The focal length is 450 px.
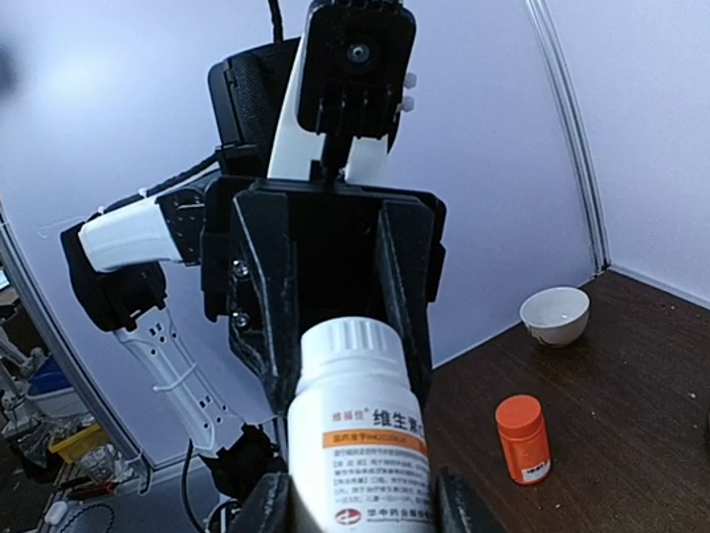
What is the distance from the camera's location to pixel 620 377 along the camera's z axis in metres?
0.56

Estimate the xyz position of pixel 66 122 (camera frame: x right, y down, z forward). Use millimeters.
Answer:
(-450, -221, 577)

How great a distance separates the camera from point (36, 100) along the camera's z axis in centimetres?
55.2

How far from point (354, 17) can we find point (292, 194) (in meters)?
0.07

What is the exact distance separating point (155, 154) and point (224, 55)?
0.18m

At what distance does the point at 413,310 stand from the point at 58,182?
0.69 m

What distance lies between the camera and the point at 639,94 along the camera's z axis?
0.59 m

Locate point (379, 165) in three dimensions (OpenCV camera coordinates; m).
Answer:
(0.010, -0.042, 0.182)

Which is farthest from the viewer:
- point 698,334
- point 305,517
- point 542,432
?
point 698,334

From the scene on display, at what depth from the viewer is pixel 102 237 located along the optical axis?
1.254 ft

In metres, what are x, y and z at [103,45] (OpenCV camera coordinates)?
(-0.389, -0.338, 0.561)

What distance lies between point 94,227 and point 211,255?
279mm

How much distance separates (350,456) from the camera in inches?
3.25

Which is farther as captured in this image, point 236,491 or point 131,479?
point 131,479

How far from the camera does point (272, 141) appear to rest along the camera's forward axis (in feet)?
0.76

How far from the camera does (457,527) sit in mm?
69

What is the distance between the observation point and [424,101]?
70.7 cm

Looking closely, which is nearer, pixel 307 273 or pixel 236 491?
pixel 307 273

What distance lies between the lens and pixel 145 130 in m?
0.61

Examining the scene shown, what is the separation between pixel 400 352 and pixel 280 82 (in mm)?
171

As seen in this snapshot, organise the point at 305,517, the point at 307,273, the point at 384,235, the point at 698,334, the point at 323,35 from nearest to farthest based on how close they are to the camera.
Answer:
the point at 305,517, the point at 323,35, the point at 384,235, the point at 307,273, the point at 698,334

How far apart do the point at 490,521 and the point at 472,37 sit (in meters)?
0.79

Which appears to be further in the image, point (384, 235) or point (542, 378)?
point (542, 378)
